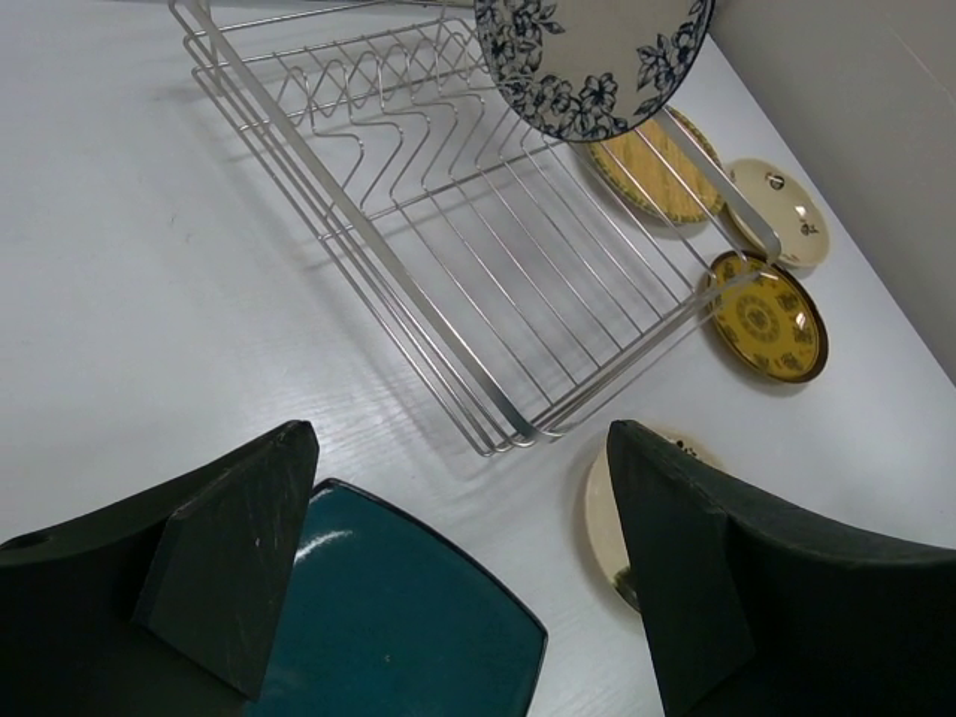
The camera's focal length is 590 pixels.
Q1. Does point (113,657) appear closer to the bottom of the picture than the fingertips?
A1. Yes.

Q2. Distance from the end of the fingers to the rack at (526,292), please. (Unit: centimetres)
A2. The rack at (526,292) is 36 centimetres away.

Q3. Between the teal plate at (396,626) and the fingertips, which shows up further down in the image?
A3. The teal plate at (396,626) is further down in the image.

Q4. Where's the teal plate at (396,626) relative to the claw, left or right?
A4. Left, I think.

